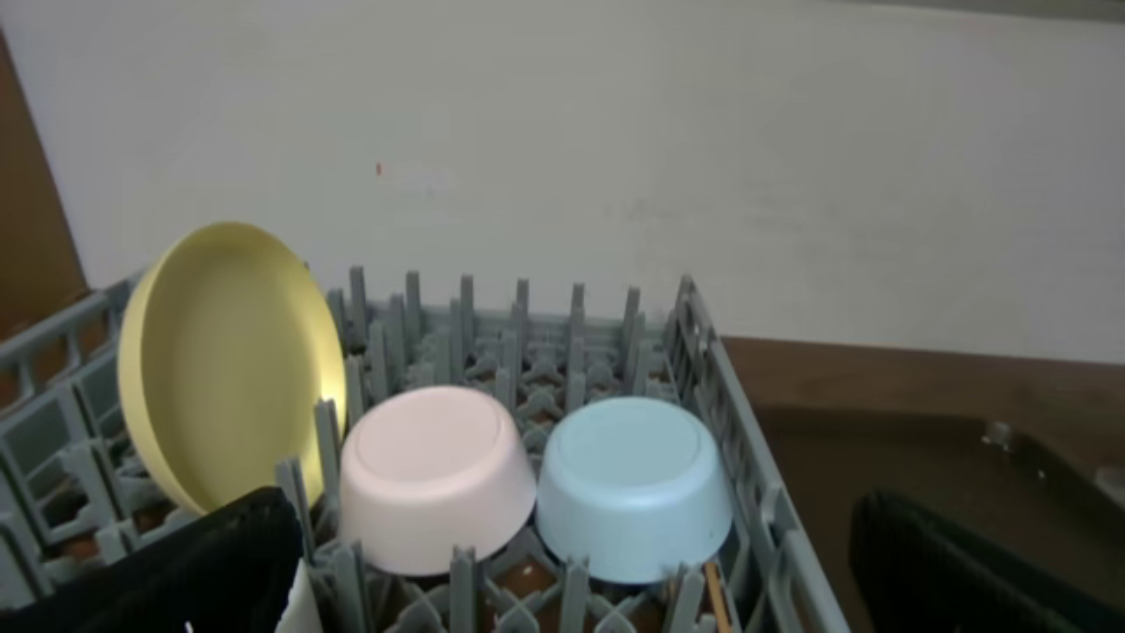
Need depth of the light blue bowl at (635, 500) from the camera. Use a full sentence. The light blue bowl at (635, 500) is at a depth of 28.8 cm.
Need depth of the white bowl at (435, 468) from the camera. Use a full sentence. The white bowl at (435, 468) is at a depth of 29.9 cm.
Need depth of the yellow plate at (229, 357) from the camera. Use a full sentence. The yellow plate at (229, 357) is at a depth of 34.5 cm.
How wide do my fingers need to spread to hold the white bowl at (435, 468)? Use a full sentence. Side to side, the width of the white bowl at (435, 468) is about 10.3 cm.
What is the true 3D distance from the white bowl at (435, 468) to the yellow plate at (229, 357)? Use a full sentence. The distance of the white bowl at (435, 468) from the yellow plate at (229, 357) is about 15.4 cm.
